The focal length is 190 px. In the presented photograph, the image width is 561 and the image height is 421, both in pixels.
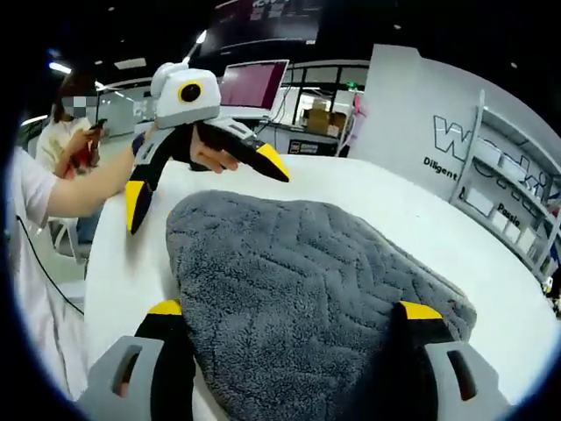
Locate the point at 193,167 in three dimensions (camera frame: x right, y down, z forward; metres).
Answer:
(-0.216, -0.115, 0.355)

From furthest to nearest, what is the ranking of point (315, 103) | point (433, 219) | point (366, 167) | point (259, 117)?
point (315, 103)
point (366, 167)
point (259, 117)
point (433, 219)

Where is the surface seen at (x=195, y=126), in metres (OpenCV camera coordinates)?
(-0.119, -0.114, 0.186)

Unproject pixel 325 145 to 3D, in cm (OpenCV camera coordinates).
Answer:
(47.0, -103.6, 242.3)

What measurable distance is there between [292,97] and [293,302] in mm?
4757

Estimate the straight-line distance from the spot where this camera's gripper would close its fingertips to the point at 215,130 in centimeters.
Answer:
19.5

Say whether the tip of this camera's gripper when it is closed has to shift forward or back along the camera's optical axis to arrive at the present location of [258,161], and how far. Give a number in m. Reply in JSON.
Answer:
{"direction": "forward", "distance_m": 0.061}

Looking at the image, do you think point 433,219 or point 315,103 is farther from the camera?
point 315,103

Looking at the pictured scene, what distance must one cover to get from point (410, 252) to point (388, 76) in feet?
9.056

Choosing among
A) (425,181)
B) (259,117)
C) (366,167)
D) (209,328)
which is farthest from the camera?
(425,181)

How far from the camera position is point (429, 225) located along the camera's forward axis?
362mm

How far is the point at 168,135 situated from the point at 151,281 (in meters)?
0.149

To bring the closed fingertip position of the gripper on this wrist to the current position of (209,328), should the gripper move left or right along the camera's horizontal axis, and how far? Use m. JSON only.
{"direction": "left", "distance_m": 0.048}

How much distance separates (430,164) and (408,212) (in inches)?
88.46

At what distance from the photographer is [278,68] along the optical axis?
0.517 m

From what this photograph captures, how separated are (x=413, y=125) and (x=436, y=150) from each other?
44.3 cm

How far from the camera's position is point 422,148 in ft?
6.194

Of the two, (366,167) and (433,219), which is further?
(366,167)

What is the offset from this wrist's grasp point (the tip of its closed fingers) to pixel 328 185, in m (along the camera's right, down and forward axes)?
(0.073, -0.134, 0.294)

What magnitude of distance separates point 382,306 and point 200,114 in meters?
0.243

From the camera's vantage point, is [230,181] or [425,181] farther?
[425,181]

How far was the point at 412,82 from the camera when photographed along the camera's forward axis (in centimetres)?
157.5

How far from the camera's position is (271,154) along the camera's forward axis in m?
0.187

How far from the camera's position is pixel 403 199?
0.497 m

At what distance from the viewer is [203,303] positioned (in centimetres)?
7.5

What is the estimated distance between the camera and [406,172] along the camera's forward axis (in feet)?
7.027

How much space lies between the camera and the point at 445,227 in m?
0.386
